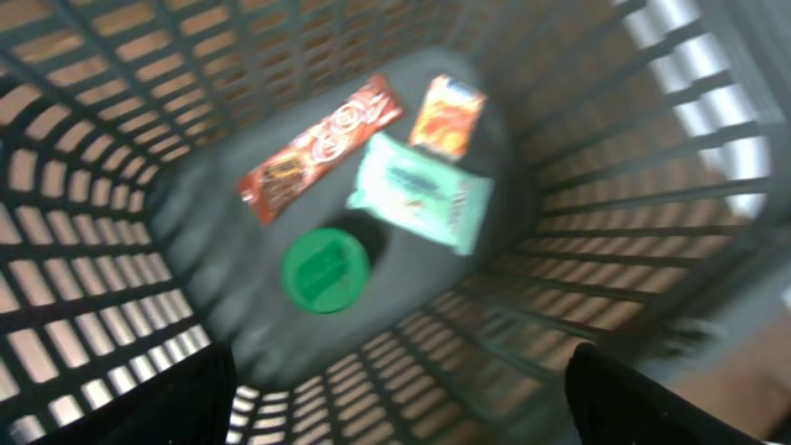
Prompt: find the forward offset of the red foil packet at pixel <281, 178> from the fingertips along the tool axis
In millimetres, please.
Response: About 281 mm, forward only.

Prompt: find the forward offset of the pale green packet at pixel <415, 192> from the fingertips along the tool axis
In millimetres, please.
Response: About 297 mm, forward only.

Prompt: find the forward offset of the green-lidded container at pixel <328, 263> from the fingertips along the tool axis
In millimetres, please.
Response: About 192 mm, forward only.

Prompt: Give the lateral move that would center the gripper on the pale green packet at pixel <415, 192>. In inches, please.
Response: About 0.7 in to the right.

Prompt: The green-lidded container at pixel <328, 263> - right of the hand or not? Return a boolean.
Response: False

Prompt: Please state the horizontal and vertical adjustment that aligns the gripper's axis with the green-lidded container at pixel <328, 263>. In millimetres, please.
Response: The gripper should go 53 mm to the left and 91 mm down.

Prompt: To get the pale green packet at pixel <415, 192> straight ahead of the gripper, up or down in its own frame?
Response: For pointing at the pale green packet at pixel <415, 192>, the required vertical shift in the gripper's frame is down.

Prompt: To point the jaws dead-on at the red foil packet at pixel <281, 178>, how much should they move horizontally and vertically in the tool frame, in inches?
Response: The alignment correction needed for the red foil packet at pixel <281, 178> in the gripper frame is 4.3 in to the left and 2.1 in down.

